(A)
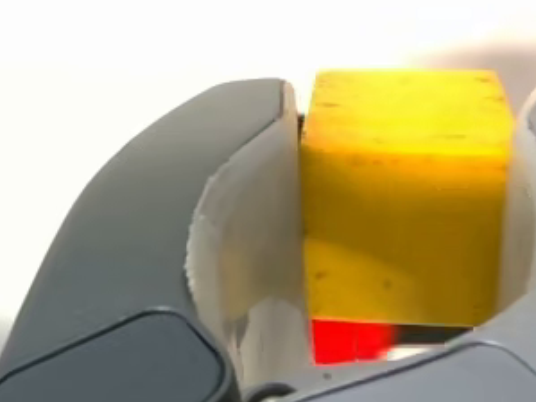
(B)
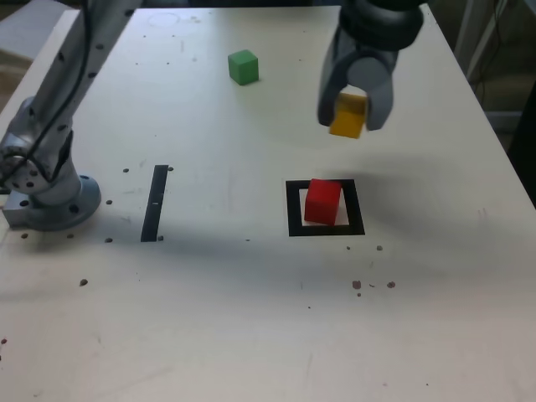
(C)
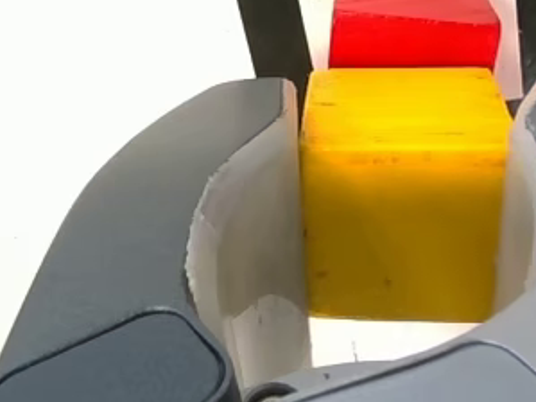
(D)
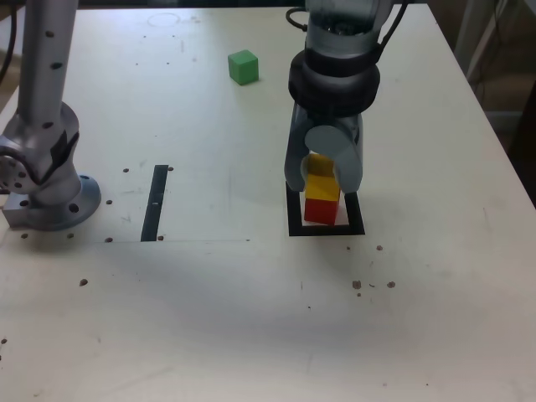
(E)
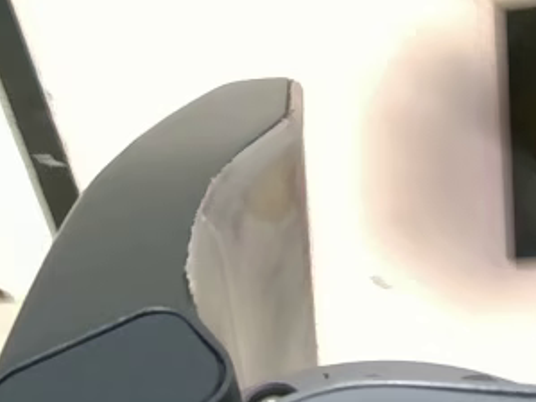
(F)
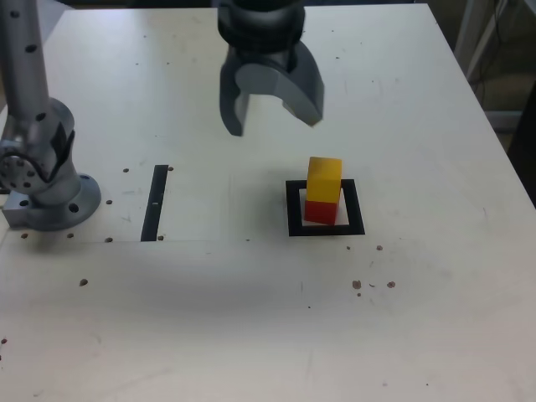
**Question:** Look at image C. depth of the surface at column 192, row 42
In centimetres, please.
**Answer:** 21.3 cm

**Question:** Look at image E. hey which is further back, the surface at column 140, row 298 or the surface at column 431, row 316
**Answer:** the surface at column 431, row 316

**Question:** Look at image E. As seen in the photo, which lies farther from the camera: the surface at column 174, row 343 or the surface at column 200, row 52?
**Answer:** the surface at column 200, row 52

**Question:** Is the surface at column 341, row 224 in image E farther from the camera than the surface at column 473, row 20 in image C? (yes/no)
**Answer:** yes

